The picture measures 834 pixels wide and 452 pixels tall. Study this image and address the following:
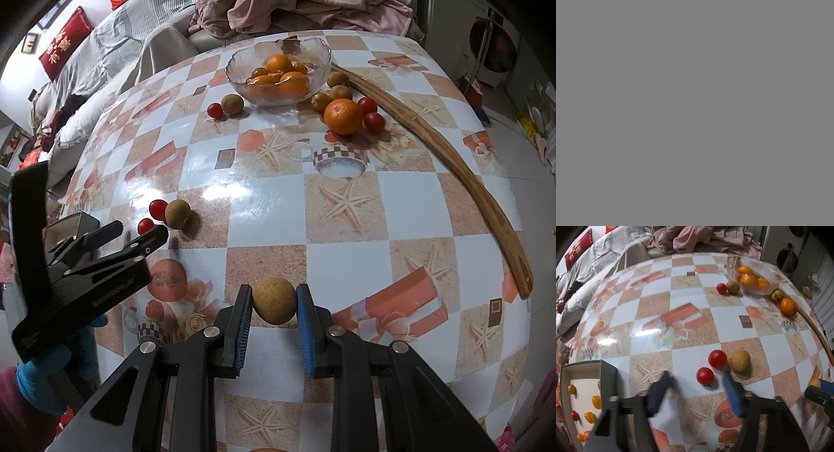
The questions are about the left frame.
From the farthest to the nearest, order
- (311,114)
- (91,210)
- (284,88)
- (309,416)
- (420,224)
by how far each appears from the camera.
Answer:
(91,210), (311,114), (284,88), (420,224), (309,416)

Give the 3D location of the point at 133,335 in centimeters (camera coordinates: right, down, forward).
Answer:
(-14.8, 10.5, 17.4)

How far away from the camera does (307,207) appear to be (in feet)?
0.562

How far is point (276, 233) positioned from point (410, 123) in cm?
17.6

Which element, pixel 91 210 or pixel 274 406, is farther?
pixel 91 210

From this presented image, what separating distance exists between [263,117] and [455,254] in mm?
235

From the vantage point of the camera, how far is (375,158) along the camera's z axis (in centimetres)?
17.0

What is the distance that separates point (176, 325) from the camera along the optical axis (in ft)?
0.549

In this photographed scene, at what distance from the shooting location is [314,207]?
17.0 centimetres

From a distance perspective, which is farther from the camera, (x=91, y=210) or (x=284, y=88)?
(x=91, y=210)

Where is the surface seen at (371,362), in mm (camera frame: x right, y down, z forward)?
(34, 44, 60)

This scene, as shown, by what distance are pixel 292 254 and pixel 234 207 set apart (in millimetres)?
67

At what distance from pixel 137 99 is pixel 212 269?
0.443 m

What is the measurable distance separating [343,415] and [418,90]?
1.069ft

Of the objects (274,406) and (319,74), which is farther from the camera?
(319,74)

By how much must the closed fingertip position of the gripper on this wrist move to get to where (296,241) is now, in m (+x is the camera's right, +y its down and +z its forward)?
(0.017, -0.034, 0.037)

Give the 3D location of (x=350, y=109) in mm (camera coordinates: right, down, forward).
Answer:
(69, -113, 156)

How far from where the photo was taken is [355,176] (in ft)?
0.556

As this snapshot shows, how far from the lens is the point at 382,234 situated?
0.496 ft

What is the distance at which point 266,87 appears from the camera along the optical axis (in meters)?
0.167

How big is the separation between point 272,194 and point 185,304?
123mm

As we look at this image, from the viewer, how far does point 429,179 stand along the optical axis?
15.2cm

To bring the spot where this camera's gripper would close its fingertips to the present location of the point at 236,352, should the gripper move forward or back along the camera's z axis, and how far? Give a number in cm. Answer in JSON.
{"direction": "back", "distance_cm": 6.4}

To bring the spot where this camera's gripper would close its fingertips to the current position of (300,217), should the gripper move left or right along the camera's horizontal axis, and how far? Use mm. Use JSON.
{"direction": "right", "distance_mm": 21}

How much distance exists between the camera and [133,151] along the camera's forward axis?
258 millimetres

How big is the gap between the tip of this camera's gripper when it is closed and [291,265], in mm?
38

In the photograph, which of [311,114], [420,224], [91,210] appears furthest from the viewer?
[91,210]
